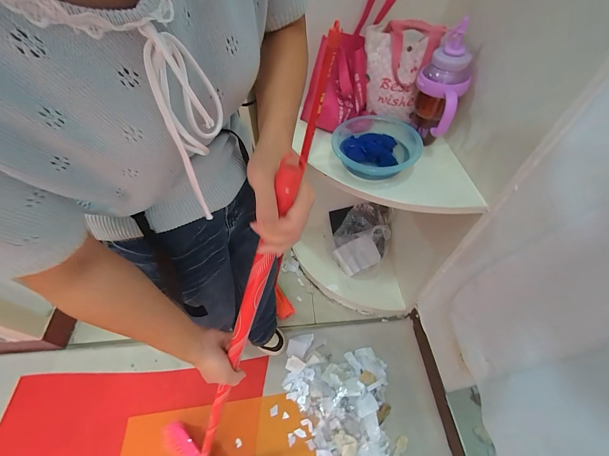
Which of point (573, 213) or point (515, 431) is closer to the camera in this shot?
point (573, 213)

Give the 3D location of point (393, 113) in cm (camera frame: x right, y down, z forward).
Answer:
(23.8, -30.8, 72.6)

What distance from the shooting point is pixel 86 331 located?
43.15 inches

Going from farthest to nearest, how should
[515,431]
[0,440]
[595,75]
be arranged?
[0,440] → [515,431] → [595,75]

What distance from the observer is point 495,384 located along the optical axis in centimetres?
62.2

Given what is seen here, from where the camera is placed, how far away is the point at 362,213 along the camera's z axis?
1.161 metres

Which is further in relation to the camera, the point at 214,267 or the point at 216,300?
the point at 216,300

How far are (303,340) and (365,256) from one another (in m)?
0.414

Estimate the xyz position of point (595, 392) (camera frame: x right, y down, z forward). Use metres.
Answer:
(0.444, 0.251, 0.415)

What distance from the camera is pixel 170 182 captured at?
0.288 m

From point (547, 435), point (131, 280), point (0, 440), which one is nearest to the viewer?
point (131, 280)

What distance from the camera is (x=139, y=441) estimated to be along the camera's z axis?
0.865 meters

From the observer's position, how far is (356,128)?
748mm

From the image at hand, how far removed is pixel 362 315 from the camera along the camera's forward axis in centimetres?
114.2

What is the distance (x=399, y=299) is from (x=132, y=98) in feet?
3.680

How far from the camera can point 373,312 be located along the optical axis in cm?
113.6

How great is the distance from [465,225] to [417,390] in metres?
0.630

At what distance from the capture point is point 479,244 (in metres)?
0.631

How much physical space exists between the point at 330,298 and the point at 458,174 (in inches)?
28.78

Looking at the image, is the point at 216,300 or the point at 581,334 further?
the point at 216,300

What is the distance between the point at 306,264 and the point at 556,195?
90.3 centimetres

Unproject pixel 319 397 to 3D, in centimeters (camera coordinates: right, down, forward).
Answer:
(5.3, 59.8, 95.8)

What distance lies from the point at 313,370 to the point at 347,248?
19.11 inches
